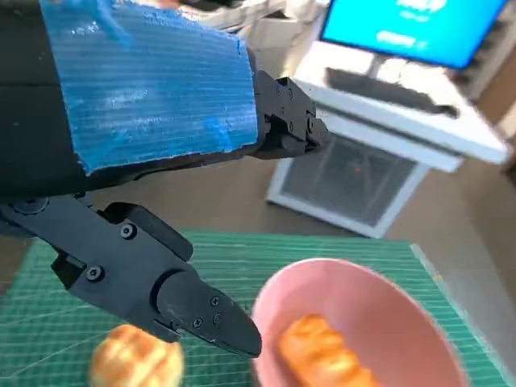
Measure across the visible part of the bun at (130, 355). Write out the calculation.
True span ~ 7.5 cm
Opposite edges: (93, 355), (182, 355)
Apparent span = 182 - 93 = 89 px
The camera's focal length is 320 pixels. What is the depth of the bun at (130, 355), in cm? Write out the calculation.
Depth = focal length * true span / apparent span = 320 * 7.5 / 89 = 27.0 cm
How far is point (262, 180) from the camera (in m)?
1.836
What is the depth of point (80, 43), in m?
0.052
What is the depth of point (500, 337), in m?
1.398
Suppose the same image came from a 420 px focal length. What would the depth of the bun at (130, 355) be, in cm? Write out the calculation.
Depth = focal length * true span / apparent span = 420 * 7.5 / 89 = 35.4 cm
